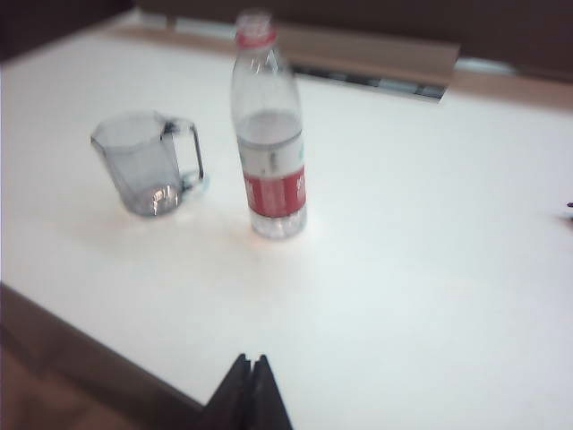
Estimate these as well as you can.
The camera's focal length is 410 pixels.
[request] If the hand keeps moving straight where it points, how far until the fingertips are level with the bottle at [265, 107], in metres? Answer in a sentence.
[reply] Along where the gripper points, the separation between its tips and the bottle at [265, 107] is 0.271 metres.
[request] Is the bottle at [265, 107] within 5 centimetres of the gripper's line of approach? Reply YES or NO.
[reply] YES
